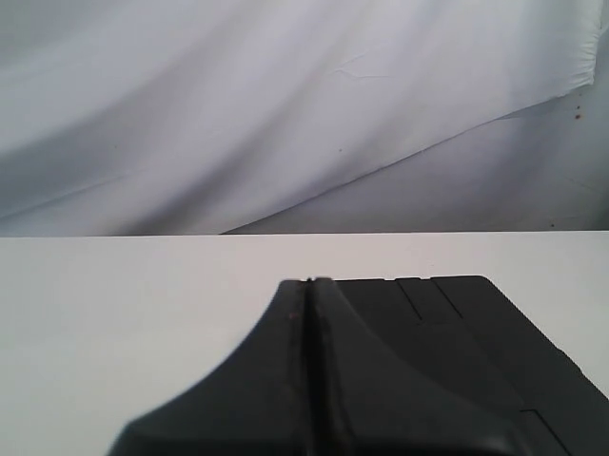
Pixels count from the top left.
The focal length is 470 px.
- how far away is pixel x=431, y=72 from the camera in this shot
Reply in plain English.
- Pixel x=431, y=72 lies at roughly 78.8 cm from the camera.
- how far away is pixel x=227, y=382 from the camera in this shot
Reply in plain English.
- Pixel x=227, y=382 lies at roughly 7.0 cm from the camera.
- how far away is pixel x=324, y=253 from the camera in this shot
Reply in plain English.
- Pixel x=324, y=253 lies at roughly 65.5 cm from the camera.
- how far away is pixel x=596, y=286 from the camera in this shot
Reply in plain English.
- Pixel x=596, y=286 lies at roughly 59.2 cm from the camera.
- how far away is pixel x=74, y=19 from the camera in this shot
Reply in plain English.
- Pixel x=74, y=19 lies at roughly 73.9 cm from the camera.
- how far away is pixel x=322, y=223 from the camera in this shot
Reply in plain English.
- Pixel x=322, y=223 lies at roughly 96.1 cm from the camera.
